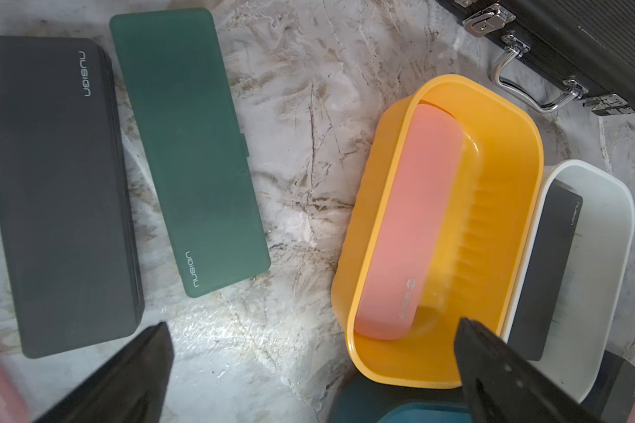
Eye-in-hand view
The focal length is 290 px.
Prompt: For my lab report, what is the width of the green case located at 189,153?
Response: ~6.9 cm

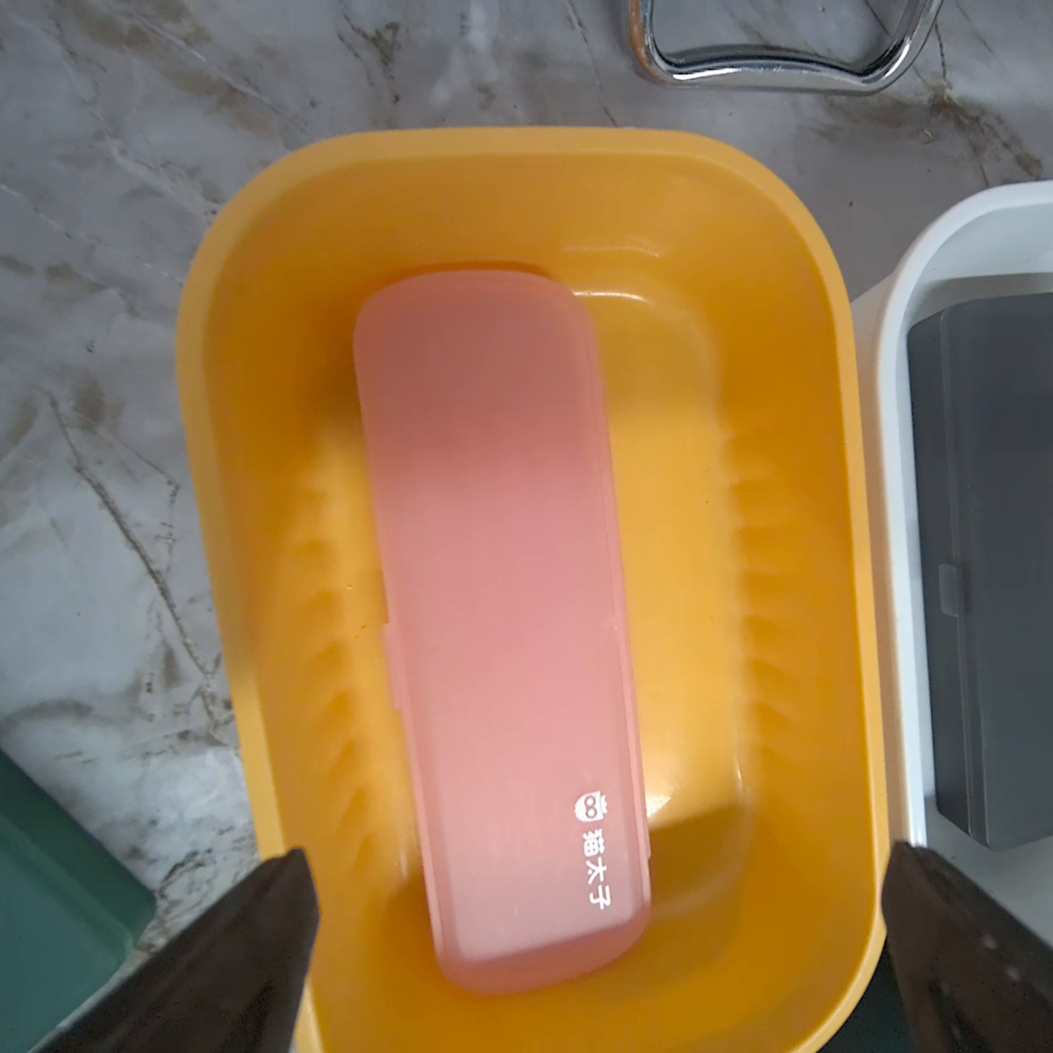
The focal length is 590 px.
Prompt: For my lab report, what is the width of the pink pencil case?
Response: ~7.5 cm

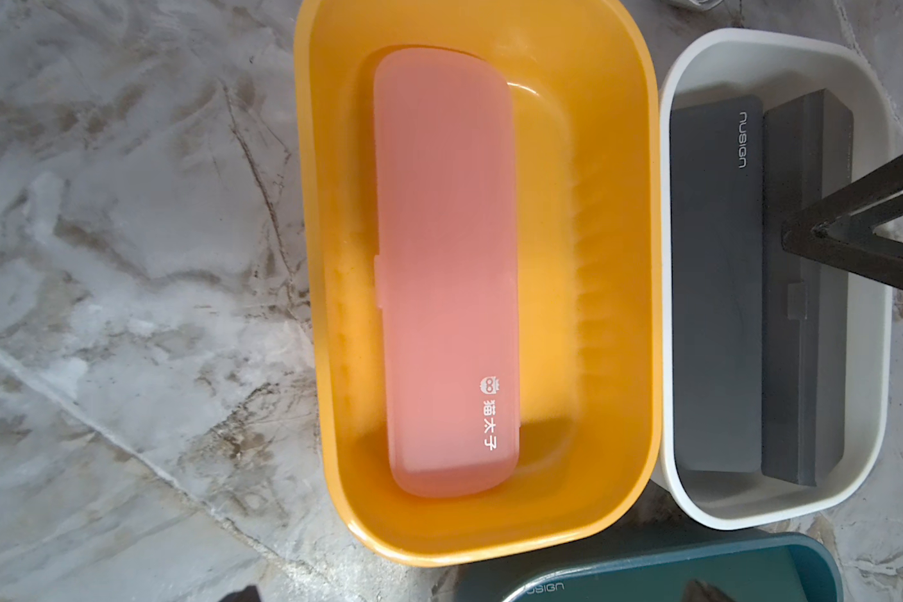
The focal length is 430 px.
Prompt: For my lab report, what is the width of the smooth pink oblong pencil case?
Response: ~7.6 cm

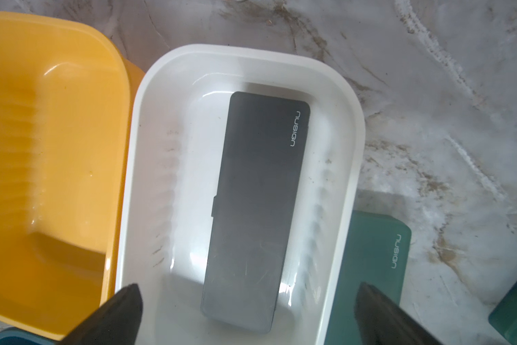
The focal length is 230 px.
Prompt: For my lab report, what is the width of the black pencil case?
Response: ~7.0 cm

